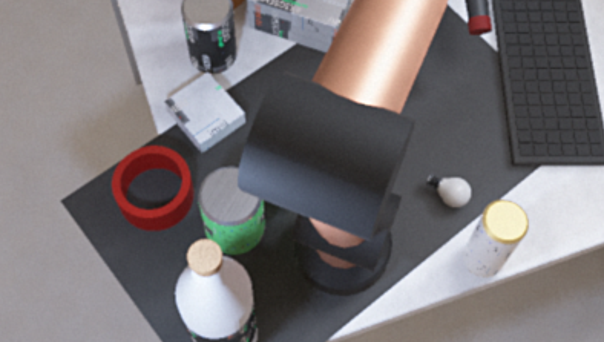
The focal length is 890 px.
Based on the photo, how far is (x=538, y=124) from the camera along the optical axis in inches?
46.59

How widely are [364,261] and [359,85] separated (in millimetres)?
402

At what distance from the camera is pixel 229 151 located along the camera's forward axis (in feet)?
3.87

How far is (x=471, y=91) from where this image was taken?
1222mm

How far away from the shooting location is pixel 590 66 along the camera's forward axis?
122.4cm

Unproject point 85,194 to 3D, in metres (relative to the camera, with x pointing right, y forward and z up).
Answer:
(-0.277, 1.153, -0.029)

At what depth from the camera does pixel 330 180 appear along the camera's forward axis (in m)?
0.59

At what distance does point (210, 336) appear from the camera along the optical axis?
92.6 cm

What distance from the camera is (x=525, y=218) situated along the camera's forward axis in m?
1.00

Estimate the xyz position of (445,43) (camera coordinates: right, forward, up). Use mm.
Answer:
(203, 1252, 180)

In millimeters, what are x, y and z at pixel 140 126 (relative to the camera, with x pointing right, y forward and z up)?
(-339, 1878, 93)

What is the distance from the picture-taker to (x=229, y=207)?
1.03 metres

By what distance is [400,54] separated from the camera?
653 millimetres
